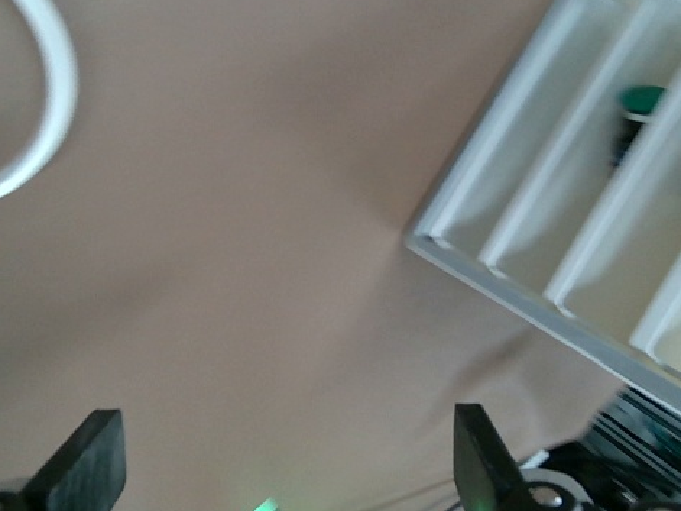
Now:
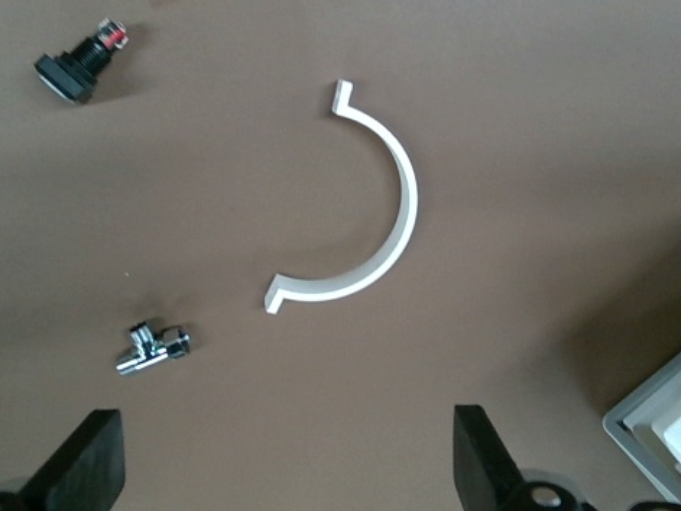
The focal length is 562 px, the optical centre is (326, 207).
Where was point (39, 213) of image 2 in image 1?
out of view
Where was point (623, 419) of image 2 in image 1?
[429, 231]
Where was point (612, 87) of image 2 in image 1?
out of view
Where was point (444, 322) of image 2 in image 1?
[178, 187]
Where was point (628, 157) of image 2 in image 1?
out of view
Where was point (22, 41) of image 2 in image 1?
out of view
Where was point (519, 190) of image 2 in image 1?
out of view
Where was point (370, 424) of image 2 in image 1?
[138, 339]
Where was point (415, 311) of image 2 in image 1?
[134, 185]
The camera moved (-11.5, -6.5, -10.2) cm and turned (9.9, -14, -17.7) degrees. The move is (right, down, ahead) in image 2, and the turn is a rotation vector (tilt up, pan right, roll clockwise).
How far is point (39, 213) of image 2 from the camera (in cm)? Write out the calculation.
Same point in image 1: out of view, so can't triangulate
Depth ≈ 42.6 cm
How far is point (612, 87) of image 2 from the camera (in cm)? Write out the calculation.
Same point in image 1: out of view, so can't triangulate
Depth ≈ 46.6 cm
